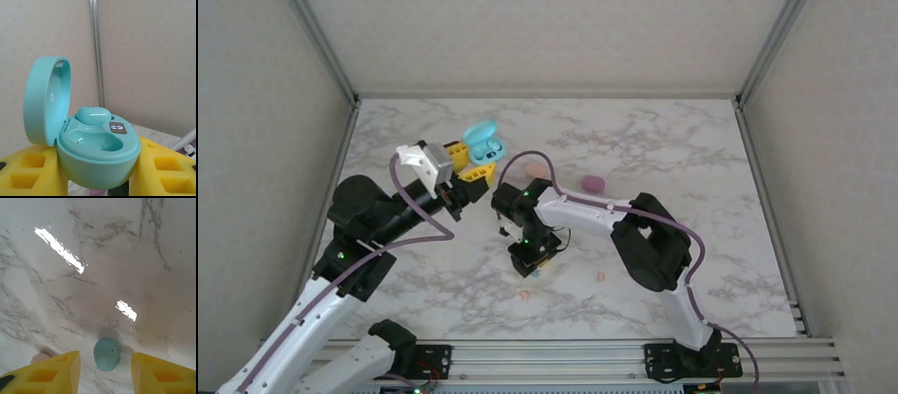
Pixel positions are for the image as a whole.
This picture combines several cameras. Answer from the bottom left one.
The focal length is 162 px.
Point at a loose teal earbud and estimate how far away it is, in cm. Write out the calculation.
Pixel: (106, 354)
Edge pixels: (107, 337), (107, 371)
Span in pixels = 371 - 337 = 34 px
Actual span ≈ 2.0 cm
Distance from the camera = focal length * actual span / span in pixels = 162 * 2.0 / 34 = 9.5 cm
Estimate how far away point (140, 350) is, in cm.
10.3
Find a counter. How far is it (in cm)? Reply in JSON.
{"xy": [146, 259], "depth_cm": 7.4}
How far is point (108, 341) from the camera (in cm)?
10.0
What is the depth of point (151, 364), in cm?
7.4
